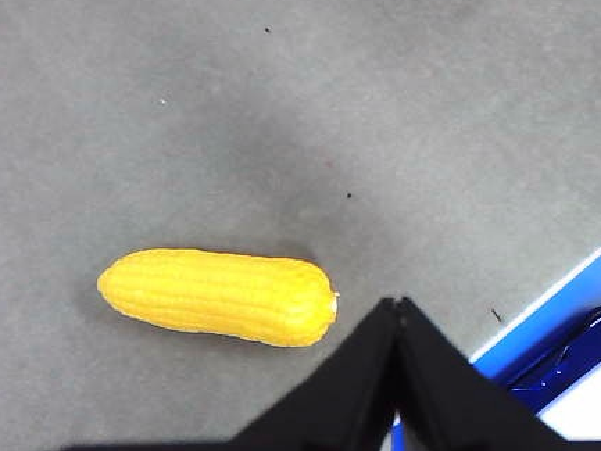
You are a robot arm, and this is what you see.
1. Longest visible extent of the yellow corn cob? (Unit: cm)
~13.4 centimeters
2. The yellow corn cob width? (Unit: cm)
~4.4 centimeters
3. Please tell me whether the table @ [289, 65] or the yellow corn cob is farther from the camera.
the table
